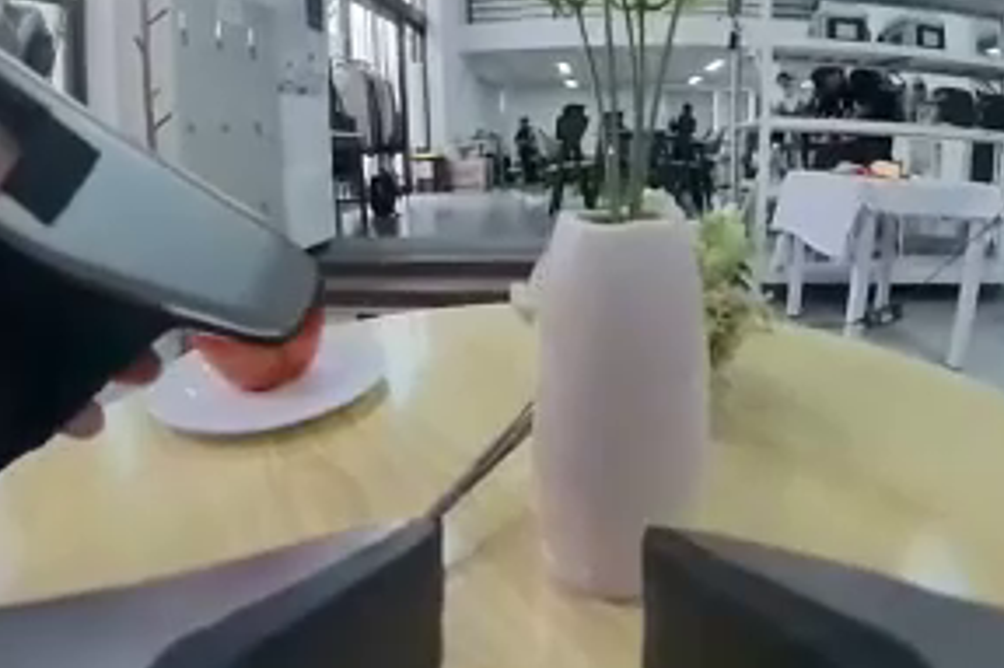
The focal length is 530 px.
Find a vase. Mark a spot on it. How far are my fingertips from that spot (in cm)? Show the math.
Where the fingertips would meet: at (517, 523), depth: about 10.7 cm
Vase: at (620, 445), depth: about 14.3 cm
Forward = object depth - fingertip depth = 14.3 - 10.7 = 3.6 cm
Right of the fingertips: about 2.7 cm
Down from the fingertips: about -0.5 cm
Straight-line distance = sqrt(forward^2 + right^2 + down^2) = sqrt(3.6^2 + 2.7^2 + (-0.5)^2) = 4.5 cm
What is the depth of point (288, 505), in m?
0.214
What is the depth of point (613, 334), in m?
0.138
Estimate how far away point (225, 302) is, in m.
0.116
